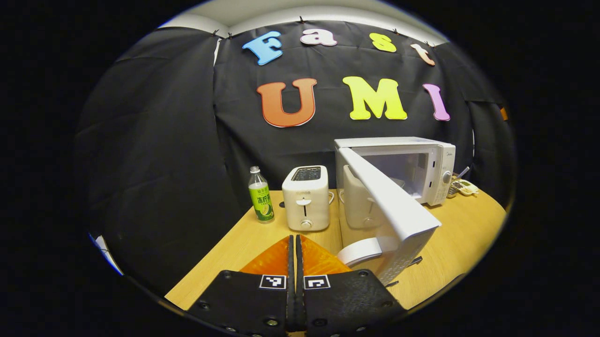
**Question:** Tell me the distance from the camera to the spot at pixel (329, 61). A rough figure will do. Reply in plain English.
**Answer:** I'd estimate 601 millimetres.

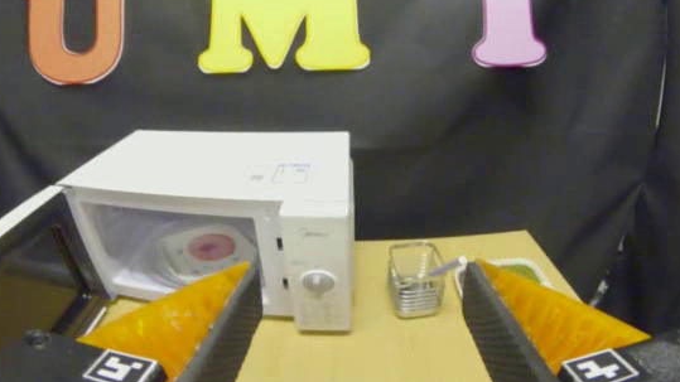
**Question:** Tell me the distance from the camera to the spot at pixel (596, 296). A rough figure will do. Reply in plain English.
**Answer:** I'd estimate 1154 millimetres.

